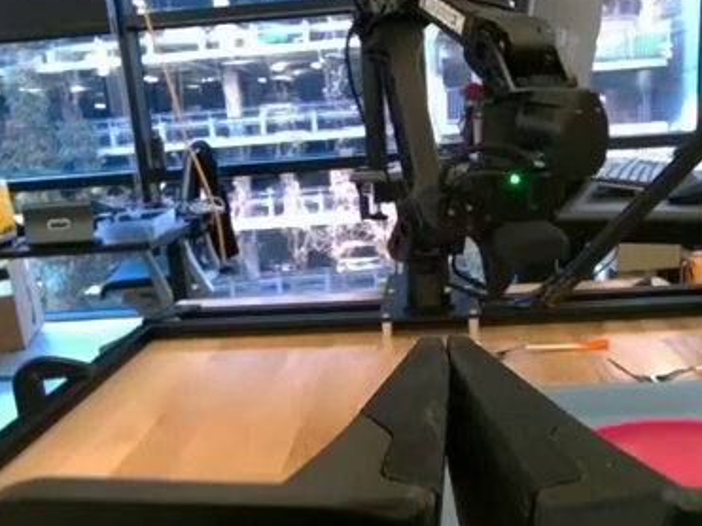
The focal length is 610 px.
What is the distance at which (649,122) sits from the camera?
289.5cm

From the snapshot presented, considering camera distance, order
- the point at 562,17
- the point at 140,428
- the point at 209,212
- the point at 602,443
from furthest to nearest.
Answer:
the point at 209,212, the point at 562,17, the point at 140,428, the point at 602,443

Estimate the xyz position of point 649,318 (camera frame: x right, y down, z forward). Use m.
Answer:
(0.377, 0.070, 0.750)

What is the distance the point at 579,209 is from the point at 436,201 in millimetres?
525

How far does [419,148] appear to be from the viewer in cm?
71.7

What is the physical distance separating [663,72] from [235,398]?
2934 millimetres

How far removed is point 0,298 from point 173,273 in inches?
34.93

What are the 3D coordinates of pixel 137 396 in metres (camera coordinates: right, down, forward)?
(-0.216, 0.135, 0.633)

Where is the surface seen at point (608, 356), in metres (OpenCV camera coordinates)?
(0.278, 0.101, 0.645)

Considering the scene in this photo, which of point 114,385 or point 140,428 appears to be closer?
point 140,428

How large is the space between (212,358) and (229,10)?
260.7 centimetres

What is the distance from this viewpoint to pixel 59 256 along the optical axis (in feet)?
5.863

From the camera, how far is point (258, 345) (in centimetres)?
75.8

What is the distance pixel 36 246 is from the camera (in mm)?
1786

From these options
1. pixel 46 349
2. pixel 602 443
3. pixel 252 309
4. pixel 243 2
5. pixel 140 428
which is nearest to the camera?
pixel 602 443

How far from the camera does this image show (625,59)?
112.02 inches

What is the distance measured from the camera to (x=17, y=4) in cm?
287.8

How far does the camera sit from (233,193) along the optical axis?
3123 mm

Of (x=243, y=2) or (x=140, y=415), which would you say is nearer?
(x=140, y=415)

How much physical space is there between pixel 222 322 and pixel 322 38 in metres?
2.429

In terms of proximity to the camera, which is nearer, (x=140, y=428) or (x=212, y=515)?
(x=212, y=515)

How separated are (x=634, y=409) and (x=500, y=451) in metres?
0.520

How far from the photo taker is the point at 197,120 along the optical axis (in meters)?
3.084
